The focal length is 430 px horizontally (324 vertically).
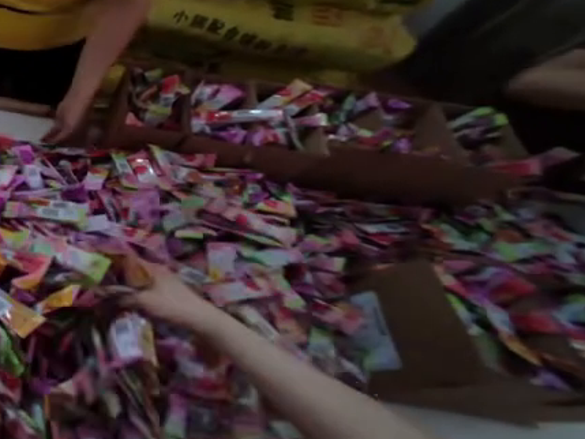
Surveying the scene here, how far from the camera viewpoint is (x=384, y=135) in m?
0.934

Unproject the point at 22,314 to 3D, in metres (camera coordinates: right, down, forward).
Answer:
(-0.217, 0.133, 0.388)

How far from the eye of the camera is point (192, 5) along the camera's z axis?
4.430 ft

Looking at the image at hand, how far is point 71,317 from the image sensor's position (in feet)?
1.519

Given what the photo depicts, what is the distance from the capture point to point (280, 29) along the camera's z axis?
1.579 metres

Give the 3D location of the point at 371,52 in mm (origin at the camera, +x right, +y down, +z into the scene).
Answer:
(241, -705, 1796)

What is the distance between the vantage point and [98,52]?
69.7cm

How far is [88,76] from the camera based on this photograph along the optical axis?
0.711 metres

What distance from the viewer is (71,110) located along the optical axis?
0.714 m

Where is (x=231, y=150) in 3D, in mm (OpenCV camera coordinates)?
(-68, -147, 816)

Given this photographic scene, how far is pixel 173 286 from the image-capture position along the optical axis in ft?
1.641

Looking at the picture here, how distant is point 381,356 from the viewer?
0.787 meters
